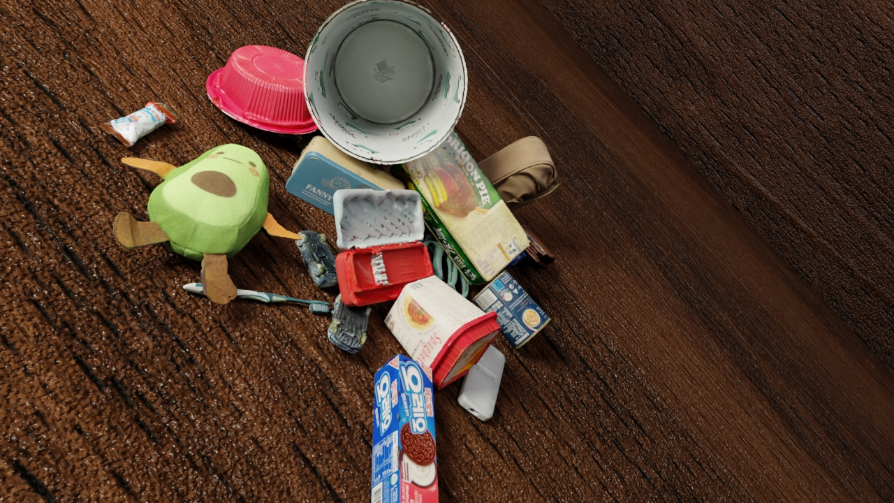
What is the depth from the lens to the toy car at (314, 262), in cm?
87.5
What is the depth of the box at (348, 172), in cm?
97.2
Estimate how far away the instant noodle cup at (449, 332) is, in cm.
88.6
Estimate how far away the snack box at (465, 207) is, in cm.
104.1
